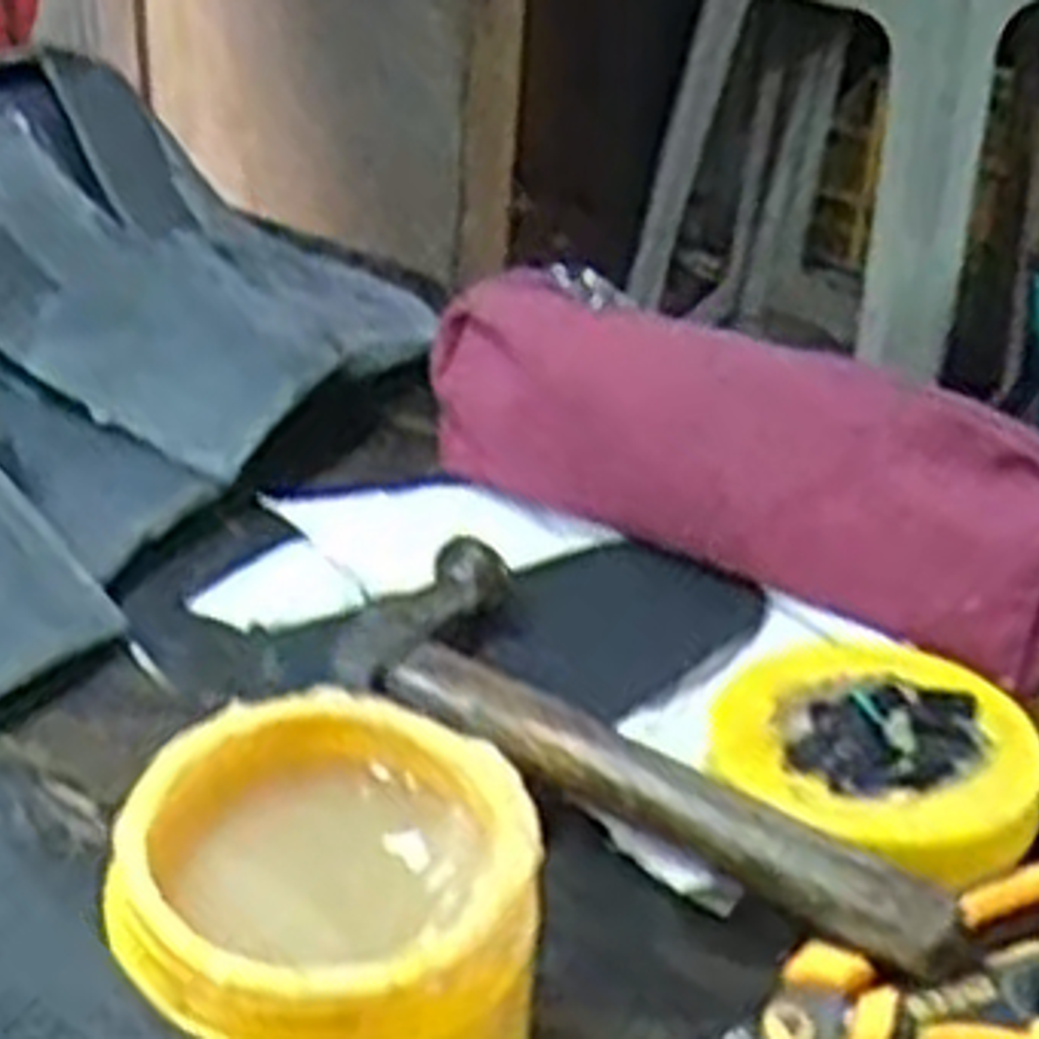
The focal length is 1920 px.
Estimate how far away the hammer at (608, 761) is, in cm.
54.2
